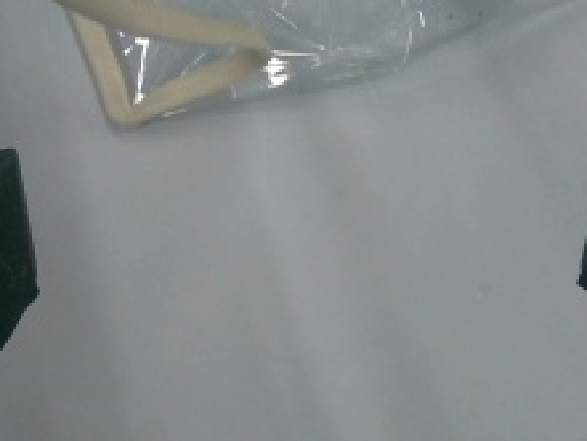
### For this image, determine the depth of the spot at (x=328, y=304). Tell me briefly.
From where the picture was taken, the spot at (x=328, y=304) is about 22.3 cm away.

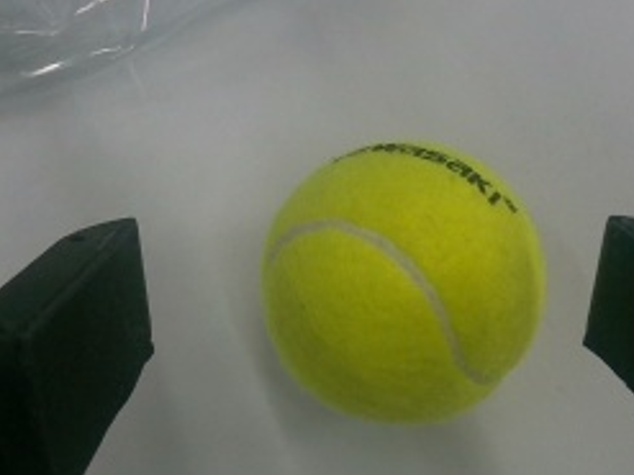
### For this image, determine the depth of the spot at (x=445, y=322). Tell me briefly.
From where the picture was taken, the spot at (x=445, y=322) is about 10.8 cm away.

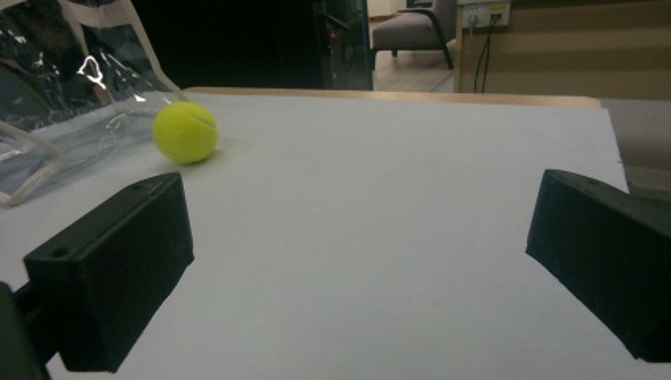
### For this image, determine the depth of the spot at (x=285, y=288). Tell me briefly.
From where the picture was taken, the spot at (x=285, y=288) is about 20.5 cm away.

